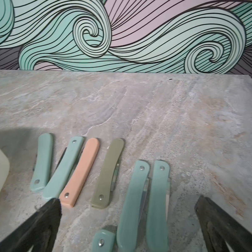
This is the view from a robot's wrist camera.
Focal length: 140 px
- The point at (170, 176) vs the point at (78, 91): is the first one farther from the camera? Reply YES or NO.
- NO
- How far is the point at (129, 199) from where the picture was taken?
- 16.8 cm
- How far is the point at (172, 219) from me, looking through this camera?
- 16.0 cm
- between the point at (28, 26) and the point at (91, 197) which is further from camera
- The point at (28, 26)
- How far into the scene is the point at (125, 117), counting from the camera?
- 27.4 cm
